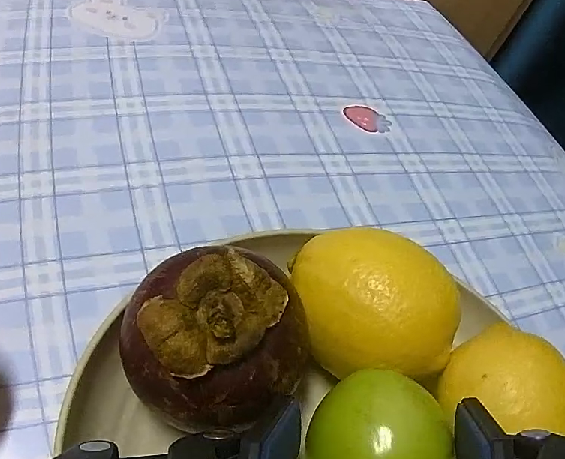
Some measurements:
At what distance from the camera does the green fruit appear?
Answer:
roughly 0.146 m
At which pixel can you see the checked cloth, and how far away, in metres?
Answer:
(159, 130), 0.280 m
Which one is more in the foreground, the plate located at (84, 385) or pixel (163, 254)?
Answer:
the plate located at (84, 385)
